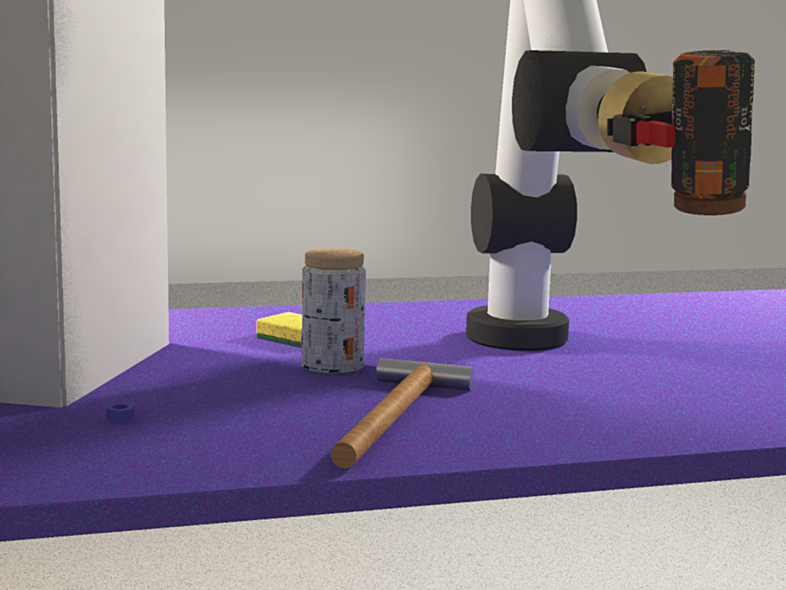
How much more distant than the jar at 712,131 is the hammer at 397,401?
20.3cm
Tell me how far into the scene point 610,62 sits, measured from the camera.
116.0cm
does the camera sit more than 200cm from point 69,175
True or false?
False
